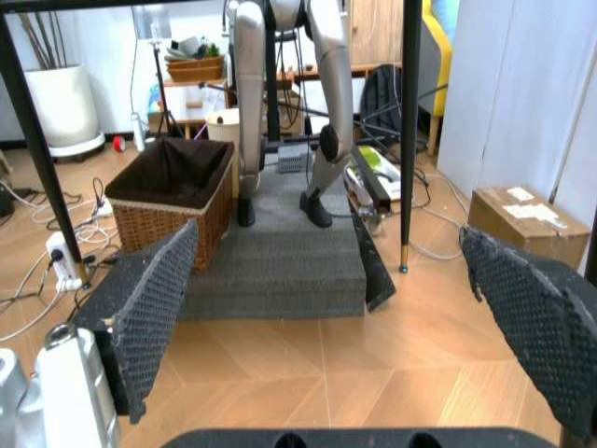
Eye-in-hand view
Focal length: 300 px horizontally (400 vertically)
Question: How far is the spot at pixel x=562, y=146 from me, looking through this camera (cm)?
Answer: 103.0

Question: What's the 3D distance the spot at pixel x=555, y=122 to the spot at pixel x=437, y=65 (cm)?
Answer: 89.7

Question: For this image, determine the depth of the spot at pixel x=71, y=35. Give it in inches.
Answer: 92.1

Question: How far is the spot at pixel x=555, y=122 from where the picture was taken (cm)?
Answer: 105.5

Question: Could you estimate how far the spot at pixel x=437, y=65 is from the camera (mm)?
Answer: 1827

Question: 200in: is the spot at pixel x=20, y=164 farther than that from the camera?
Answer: no

